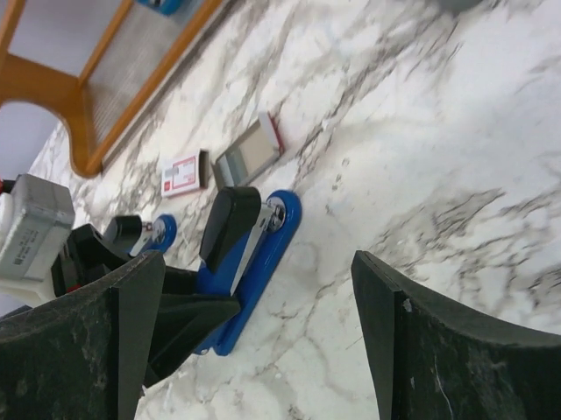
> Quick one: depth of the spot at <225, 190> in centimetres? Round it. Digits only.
26
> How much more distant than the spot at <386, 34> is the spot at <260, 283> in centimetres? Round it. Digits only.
4
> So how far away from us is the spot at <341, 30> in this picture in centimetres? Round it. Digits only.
29
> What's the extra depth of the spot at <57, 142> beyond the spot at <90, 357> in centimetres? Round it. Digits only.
64
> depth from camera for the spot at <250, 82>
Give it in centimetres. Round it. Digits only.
35
